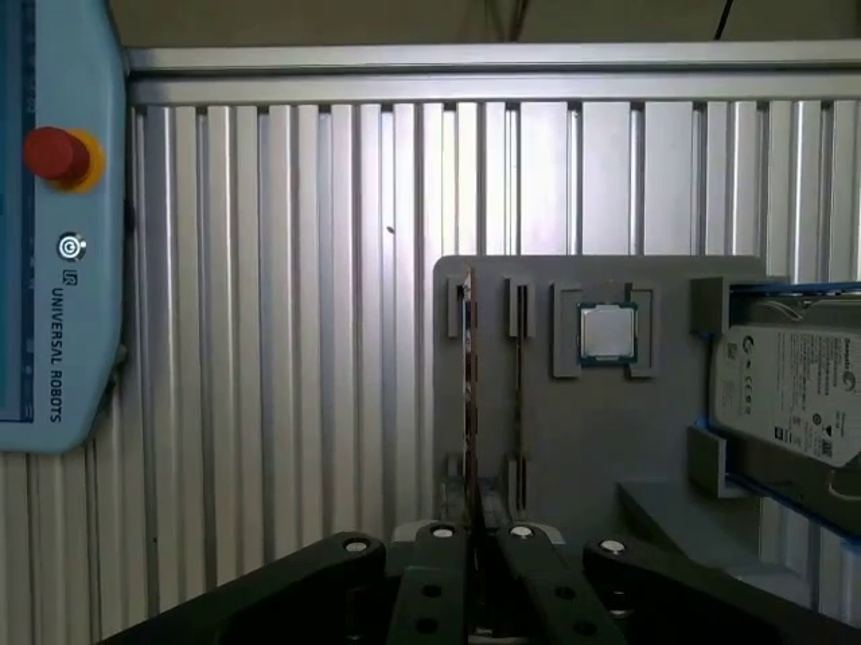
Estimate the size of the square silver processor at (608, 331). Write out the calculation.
Real span ≈ 3.4 cm
Endpoints: (608, 304), (608, 360)
Span in pixels = 360 - 304 = 56 px
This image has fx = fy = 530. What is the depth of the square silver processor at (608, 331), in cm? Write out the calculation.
Depth = focal length * real span / span in pixels = 530 * 3.4 / 56 = 32.2 cm
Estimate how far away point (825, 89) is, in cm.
33.0
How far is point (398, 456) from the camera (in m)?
0.34
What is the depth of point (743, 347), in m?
0.29
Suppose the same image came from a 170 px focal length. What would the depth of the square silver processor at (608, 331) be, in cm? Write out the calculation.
Depth = focal length * real span / span in pixels = 170 * 3.4 / 56 = 10.3 cm
